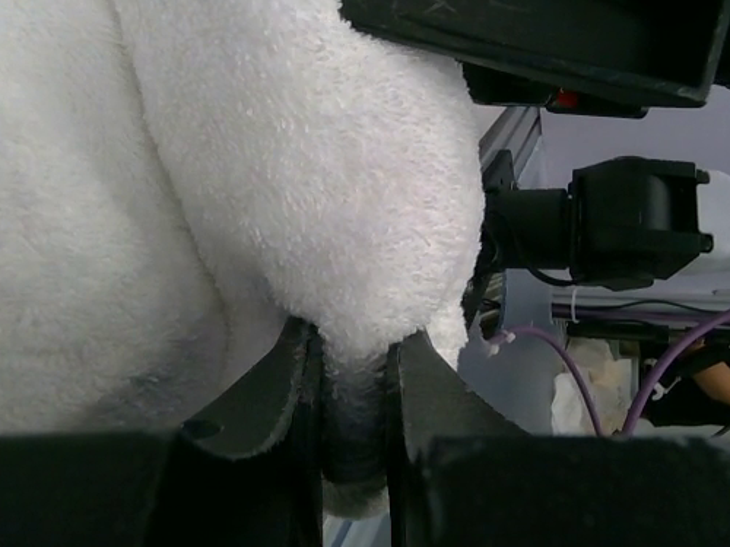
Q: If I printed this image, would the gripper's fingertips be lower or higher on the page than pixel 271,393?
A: higher
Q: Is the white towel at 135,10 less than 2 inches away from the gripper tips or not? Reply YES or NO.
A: NO
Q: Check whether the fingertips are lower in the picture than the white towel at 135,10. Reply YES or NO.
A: YES
